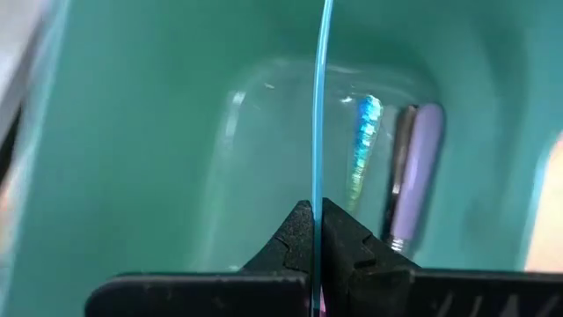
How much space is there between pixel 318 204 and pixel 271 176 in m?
0.105

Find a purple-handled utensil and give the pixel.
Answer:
[413,167]

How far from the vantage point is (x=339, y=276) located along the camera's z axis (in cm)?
6.9

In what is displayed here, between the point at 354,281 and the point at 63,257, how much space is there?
0.129 meters

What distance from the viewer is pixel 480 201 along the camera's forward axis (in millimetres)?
145

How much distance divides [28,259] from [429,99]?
220 millimetres

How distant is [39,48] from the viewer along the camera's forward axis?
23.6 centimetres

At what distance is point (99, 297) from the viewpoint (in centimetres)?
3.6

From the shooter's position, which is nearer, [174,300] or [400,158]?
[174,300]

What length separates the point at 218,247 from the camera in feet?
0.690

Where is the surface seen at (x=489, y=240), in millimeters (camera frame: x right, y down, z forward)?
(99, 38, 135)

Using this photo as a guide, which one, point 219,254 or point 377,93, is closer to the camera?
point 377,93

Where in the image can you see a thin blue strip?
(321, 106)

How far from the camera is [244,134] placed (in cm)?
20.2

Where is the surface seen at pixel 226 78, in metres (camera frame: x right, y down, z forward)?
(-0.038, -0.054, 0.186)

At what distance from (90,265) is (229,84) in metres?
0.129

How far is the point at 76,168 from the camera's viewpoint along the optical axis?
0.391 ft

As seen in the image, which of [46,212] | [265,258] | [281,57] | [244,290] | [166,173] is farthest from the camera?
[281,57]

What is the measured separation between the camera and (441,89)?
172 millimetres
